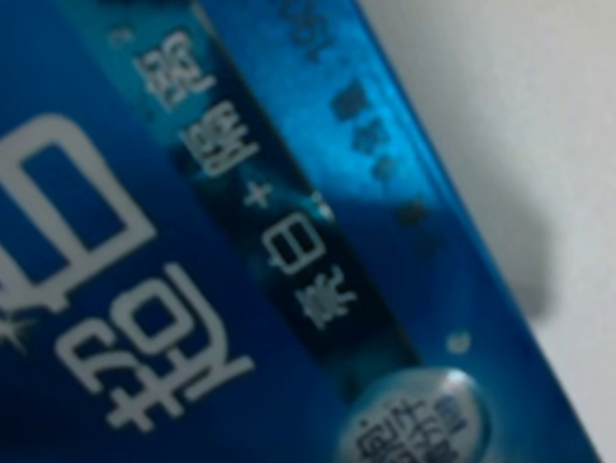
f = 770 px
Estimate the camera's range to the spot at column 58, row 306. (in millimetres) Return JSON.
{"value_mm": 72}
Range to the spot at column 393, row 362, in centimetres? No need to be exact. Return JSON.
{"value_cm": 8}
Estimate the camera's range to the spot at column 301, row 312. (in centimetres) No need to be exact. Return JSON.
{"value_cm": 8}
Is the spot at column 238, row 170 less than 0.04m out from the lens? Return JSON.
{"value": false}
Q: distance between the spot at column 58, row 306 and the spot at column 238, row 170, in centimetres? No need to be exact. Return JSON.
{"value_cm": 2}
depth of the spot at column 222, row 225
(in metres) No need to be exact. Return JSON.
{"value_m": 0.07}
